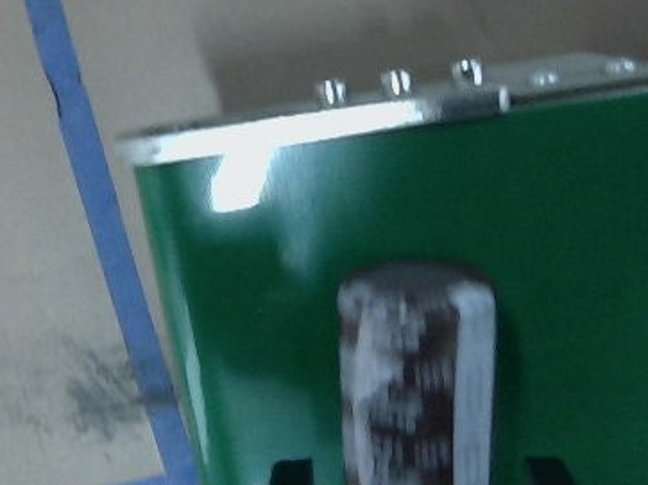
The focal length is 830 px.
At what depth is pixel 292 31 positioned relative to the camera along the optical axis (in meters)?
0.233

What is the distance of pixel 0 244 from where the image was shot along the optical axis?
254 millimetres

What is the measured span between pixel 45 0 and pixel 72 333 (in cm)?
10.0

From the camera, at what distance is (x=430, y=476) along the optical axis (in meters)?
0.181

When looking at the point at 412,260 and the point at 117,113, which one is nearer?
the point at 412,260

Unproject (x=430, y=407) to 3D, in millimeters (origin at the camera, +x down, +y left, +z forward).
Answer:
(35, -23, 176)

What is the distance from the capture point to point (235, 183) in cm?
17.2

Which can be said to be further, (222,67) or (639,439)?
(222,67)

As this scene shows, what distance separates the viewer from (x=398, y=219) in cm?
17.4

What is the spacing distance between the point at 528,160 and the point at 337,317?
0.174 ft

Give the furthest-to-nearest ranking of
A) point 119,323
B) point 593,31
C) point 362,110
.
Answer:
point 119,323, point 593,31, point 362,110

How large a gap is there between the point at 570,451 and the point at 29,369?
166 mm

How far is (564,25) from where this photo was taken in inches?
9.01

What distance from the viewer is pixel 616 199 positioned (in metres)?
0.172

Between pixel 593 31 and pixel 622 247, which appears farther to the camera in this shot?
pixel 593 31

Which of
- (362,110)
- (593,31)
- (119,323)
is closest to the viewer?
(362,110)

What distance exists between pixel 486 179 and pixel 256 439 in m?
0.078

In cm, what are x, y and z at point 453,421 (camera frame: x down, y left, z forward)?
(3.8, -2.8, 17.7)

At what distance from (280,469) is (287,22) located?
0.130 metres

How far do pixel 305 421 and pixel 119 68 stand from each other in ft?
0.382

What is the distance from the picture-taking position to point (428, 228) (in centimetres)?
17.4

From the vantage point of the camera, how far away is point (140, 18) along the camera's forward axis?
23.4 centimetres

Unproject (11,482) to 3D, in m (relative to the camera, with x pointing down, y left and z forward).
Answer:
(0.077, 0.100, 0.274)
